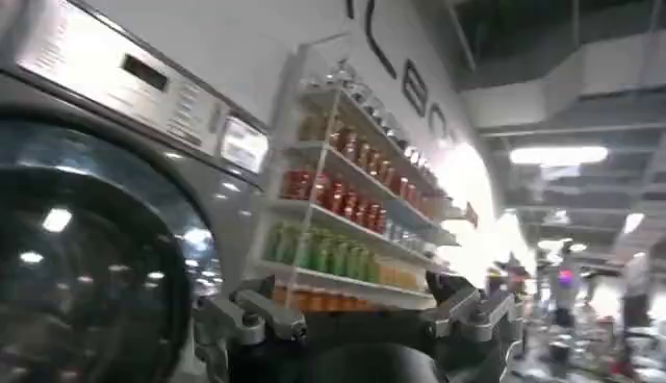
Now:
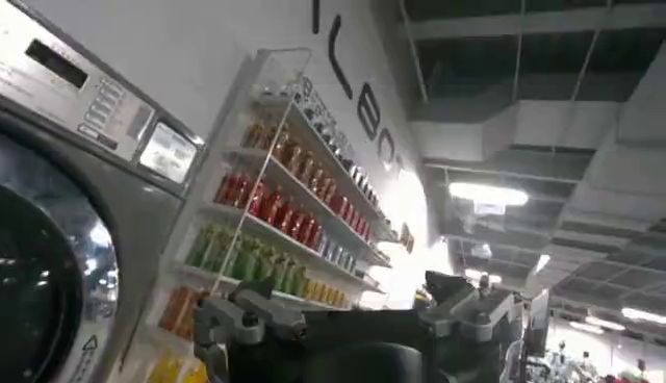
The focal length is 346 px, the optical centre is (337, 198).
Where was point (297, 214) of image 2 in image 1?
[359, 201]
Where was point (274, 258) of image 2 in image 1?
[343, 247]
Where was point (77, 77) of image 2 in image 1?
[161, 83]
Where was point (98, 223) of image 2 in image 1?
[196, 219]
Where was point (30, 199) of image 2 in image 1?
[141, 200]
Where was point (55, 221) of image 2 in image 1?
[164, 220]
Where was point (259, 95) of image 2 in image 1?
[306, 89]
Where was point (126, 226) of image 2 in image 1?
[220, 220]
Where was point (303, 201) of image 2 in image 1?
[363, 186]
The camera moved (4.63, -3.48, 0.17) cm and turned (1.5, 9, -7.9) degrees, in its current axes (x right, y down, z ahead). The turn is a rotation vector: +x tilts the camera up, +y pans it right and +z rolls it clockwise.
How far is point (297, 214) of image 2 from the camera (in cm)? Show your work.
In image 1: (359, 201)
Lens distortion: small
Corrected for the turn = (359, 201) rotated by (-1.5, -9, 7.9) degrees = (303, 209)
Shift in x = 303 - 297 = 6 px, too small to triangulate
Depth ~ 226.3 cm
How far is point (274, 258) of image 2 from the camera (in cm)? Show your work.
In image 1: (343, 247)
Lens distortion: small
Corrected for the turn = (343, 247) rotated by (-1.5, -9, 7.9) degrees = (281, 253)
Shift in x = 281 - 274 = 7 px, too small to triangulate
Depth ~ 212.1 cm
